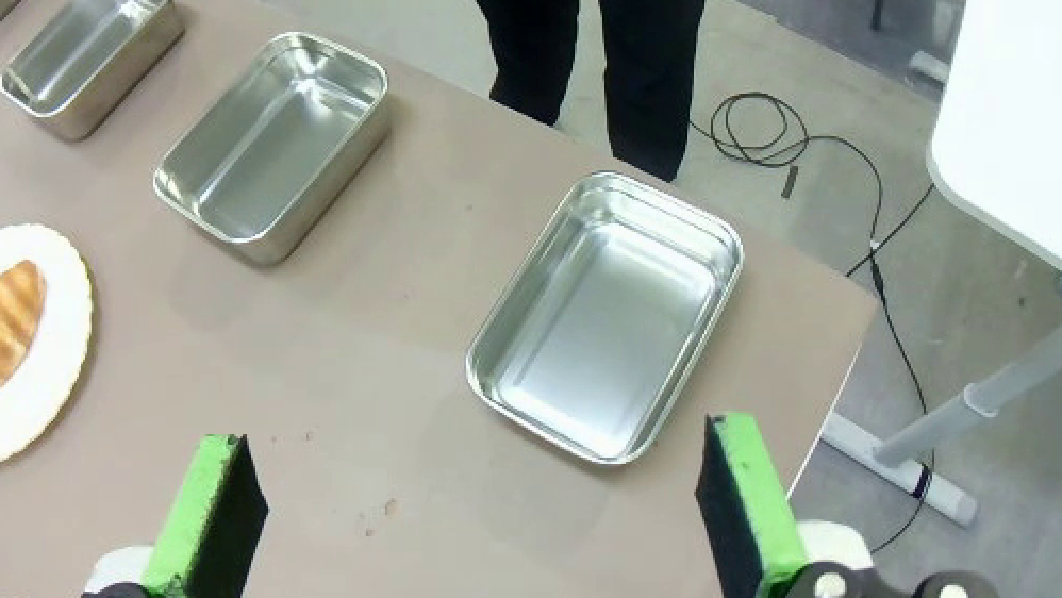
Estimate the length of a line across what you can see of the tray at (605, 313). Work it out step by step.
Actual span: about 13.4 cm
Opposite edges: (518, 269), (694, 363)
Span in the image = sqrt((694 - 518)^2 + (363 - 269)^2) = 200 px
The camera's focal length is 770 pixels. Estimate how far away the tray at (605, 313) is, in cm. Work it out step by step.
Depth = focal length * actual span / span in the image = 770 * 13.4 / 200 = 51.6 cm
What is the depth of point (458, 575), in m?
0.470
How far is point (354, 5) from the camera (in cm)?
196.4
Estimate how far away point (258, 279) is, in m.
0.582
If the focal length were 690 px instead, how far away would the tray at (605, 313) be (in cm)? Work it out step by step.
Depth = focal length * actual span / span in the image = 690 * 13.4 / 200 = 46.2 cm
